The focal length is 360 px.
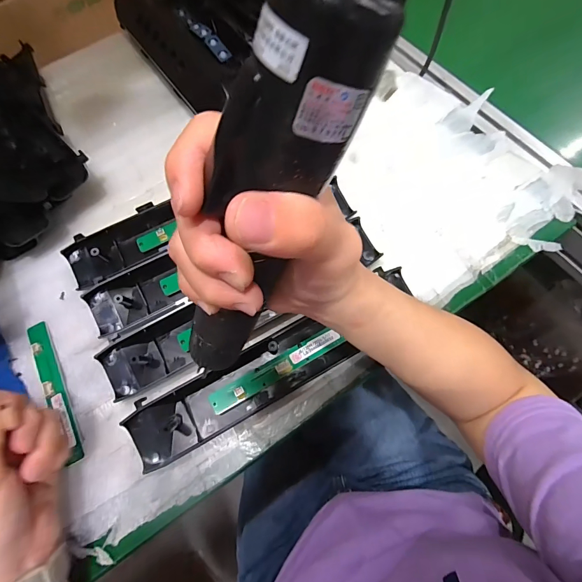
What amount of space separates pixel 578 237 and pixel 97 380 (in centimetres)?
52.1

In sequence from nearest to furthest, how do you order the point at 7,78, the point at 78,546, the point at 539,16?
the point at 78,546
the point at 7,78
the point at 539,16

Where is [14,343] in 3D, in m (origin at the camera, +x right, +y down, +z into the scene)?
(-0.268, 0.051, 0.352)

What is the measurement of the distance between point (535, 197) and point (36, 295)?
530mm

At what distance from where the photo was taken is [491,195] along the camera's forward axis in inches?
15.26

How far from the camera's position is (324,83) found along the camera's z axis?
9.8cm

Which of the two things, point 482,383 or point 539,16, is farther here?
point 539,16

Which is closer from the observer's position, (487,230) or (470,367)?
(470,367)

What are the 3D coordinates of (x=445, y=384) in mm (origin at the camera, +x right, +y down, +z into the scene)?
(116, 70, 272)

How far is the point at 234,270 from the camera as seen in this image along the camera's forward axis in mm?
141

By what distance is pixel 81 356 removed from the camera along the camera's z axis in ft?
1.14

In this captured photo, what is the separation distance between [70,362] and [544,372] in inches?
39.18

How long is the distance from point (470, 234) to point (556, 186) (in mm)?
113

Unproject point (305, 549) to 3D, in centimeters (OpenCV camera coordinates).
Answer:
(1.6, 27.9, 39.2)

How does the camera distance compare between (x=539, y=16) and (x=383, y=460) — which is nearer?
(x=383, y=460)

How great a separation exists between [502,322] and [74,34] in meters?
1.33

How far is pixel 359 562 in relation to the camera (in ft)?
1.12

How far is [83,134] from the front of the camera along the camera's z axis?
1.496 ft

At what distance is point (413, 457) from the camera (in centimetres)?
45.0

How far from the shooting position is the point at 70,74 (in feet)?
1.71

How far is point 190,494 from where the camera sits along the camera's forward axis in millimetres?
299

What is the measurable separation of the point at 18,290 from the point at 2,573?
0.26 metres

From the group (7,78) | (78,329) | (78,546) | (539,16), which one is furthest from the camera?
(539,16)
